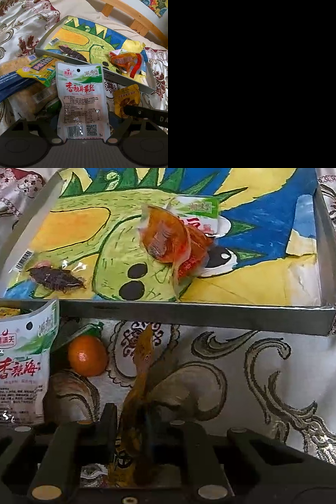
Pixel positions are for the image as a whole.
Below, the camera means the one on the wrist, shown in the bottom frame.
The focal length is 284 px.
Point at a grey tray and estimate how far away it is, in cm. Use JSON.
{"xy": [329, 241], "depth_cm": 16.6}
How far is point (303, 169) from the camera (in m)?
0.21
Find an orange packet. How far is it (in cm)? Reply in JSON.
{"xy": [172, 241], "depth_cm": 19.3}
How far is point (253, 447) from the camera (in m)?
0.07
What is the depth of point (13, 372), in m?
0.21
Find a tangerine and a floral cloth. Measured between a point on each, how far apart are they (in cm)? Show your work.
Tangerine: at (87, 355), depth ≈ 21.7 cm
Floral cloth: at (316, 403), depth ≈ 13.0 cm
Gap in the image plane ≈ 13.9 cm
Depth gap = 21.7 - 13.0 = 8.7 cm
Distance = √(gap in the image plane² + depth gap²) = √(13.9² + 8.7²) = 16.4 cm
